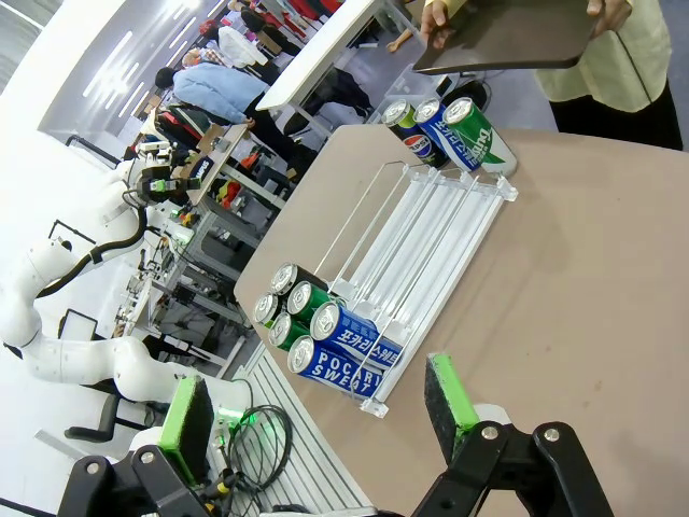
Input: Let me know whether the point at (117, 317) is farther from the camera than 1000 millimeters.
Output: Yes.
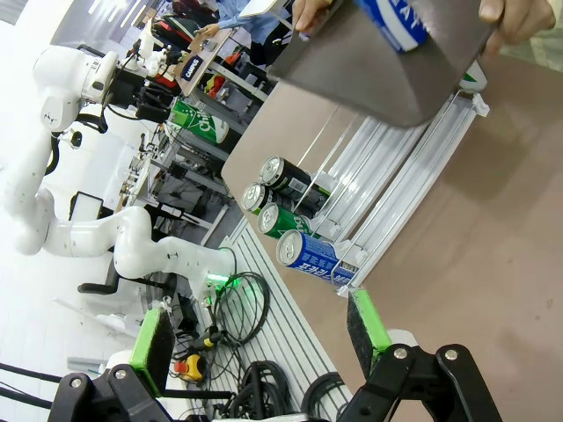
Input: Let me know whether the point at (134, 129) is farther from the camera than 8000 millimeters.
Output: No.
